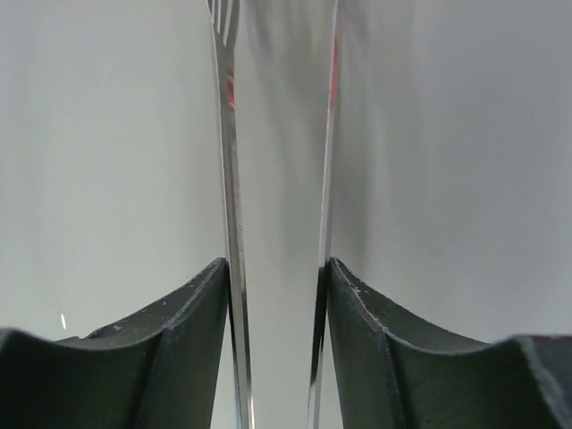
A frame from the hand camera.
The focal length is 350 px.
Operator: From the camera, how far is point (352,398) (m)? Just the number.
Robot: 0.094
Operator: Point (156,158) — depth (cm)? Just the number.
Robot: 21.0
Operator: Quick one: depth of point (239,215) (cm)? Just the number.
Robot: 20.2
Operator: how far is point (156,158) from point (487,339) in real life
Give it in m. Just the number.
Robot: 0.210
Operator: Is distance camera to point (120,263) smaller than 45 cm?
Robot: Yes
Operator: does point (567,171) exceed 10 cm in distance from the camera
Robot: Yes
